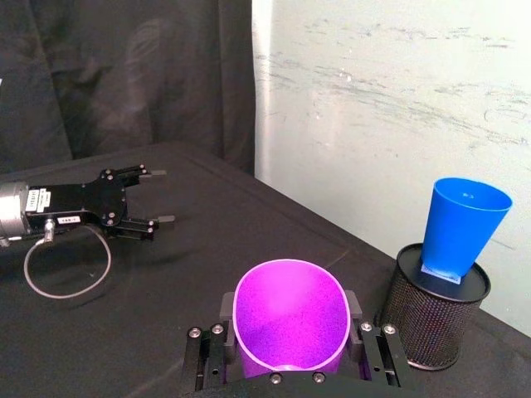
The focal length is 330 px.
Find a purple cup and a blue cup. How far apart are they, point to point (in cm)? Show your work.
Purple cup: at (290, 310), depth ~ 17.0 cm
Blue cup: at (469, 209), depth ~ 27.0 cm
Difference across the image ~ 16.4 cm
Depth difference = 27.0 - 17.0 = 10.0 cm
Straight-line distance = sqrt(difference across the image**2 + depth difference**2) = sqrt(16.4**2 + 10.0**2) = 19.2 cm
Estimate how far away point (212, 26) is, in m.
0.798
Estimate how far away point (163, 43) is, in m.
0.773
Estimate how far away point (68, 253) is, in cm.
46.3
